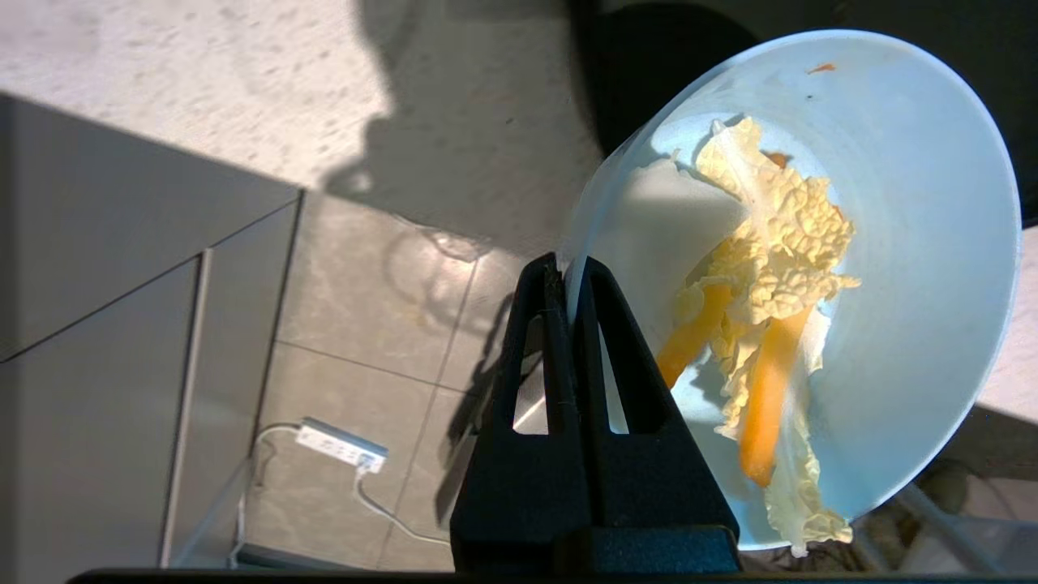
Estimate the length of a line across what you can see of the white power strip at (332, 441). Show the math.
Actual size ~ 21.3 cm
Edge pixels: (300, 428), (383, 463)
Apparent size = sqrt((383 - 300)**2 + (463 - 428)**2) = 90 px
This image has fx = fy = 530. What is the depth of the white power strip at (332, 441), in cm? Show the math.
Depth = focal length * actual size / apparent size = 530 * 21.3 / 90 = 125.4 cm
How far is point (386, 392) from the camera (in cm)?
125.1
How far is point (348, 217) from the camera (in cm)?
109.3
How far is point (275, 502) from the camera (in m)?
1.365
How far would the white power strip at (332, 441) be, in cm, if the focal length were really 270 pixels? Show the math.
Depth = focal length * actual size / apparent size = 270 * 21.3 / 90 = 63.9 cm
